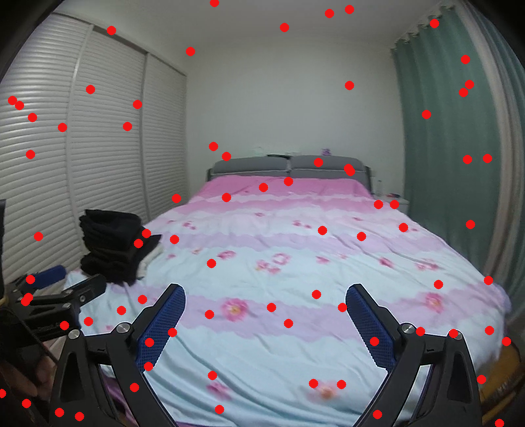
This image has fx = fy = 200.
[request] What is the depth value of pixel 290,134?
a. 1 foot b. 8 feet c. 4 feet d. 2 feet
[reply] b. 8 feet
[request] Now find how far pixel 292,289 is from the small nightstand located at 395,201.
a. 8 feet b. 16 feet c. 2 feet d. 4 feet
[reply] a. 8 feet
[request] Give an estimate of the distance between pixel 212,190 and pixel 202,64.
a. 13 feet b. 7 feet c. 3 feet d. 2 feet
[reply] b. 7 feet
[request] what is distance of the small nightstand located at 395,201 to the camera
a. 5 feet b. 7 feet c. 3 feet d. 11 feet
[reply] b. 7 feet
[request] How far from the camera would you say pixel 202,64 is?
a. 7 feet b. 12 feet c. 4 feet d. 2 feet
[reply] a. 7 feet
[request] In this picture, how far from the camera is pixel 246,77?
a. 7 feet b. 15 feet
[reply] a. 7 feet
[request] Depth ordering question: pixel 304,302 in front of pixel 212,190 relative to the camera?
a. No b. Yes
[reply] b. Yes
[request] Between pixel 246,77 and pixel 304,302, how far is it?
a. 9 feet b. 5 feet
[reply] a. 9 feet
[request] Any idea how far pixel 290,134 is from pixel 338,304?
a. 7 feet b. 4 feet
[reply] a. 7 feet
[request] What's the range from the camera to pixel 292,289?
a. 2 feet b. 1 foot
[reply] a. 2 feet
